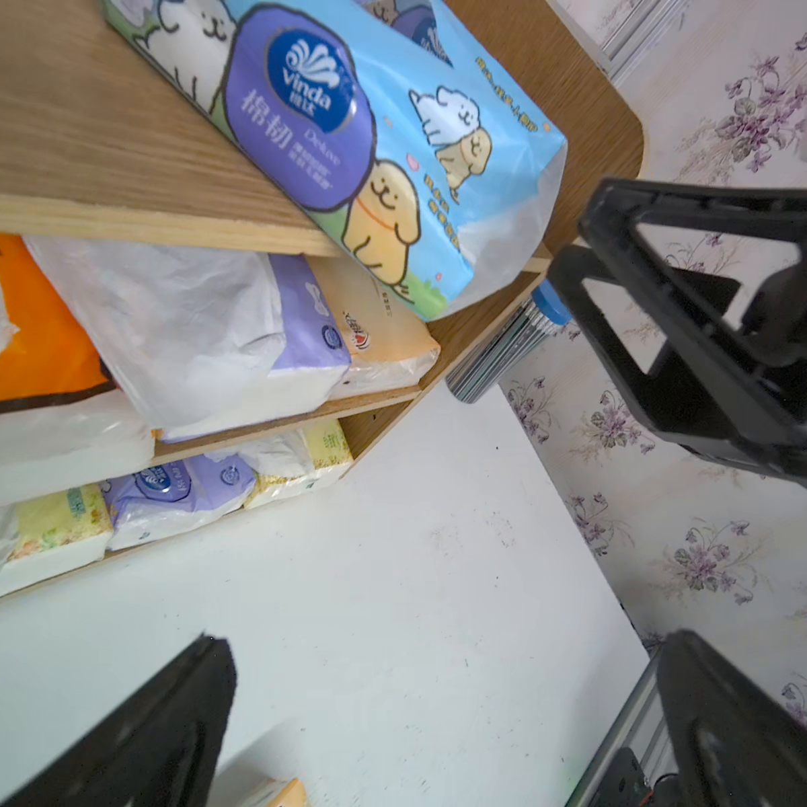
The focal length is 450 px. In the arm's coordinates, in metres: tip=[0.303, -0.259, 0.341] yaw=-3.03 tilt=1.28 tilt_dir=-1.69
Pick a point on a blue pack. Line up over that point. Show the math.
Blue pack: at (365, 102)
Where the gripper would land: (135, 775)
Gap right in the picture ≈ -0.056 m (as if seen from straight overhead; perspective puts the point's pixel right of the landing spot)
Gap up in the picture ≈ 0.122 m
Picture right, in the arm's axes = (cos(yaw), sin(yaw)) = (cos(-3.03), sin(-3.03)) = (-0.994, -0.111)
Picture up, in the arm's axes = (-sin(yaw), cos(yaw)) = (0.111, -0.994)
Move = gap right · picture right + gap up · picture up = -0.056 · (-0.994, -0.111) + 0.122 · (0.111, -0.994) = (0.069, -0.115) m
Goal = tip + move = (0.303, -0.259) + (0.069, -0.115) = (0.372, -0.374) m
Distance to move = √(0.069² + (-0.115)²) = 0.134 m
Lined up to begin with (within 0.02 m)? 0.134 ≥ 0.02, so no
